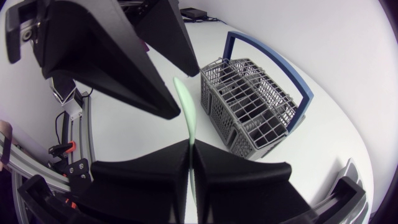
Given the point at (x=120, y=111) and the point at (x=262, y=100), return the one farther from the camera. point at (x=120, y=111)
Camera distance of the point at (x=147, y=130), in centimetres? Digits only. 35.6
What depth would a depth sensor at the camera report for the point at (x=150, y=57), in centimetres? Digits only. 58.8
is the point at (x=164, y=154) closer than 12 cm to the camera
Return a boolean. true
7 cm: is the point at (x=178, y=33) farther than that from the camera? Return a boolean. true
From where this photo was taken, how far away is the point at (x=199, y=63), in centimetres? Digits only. 53.7
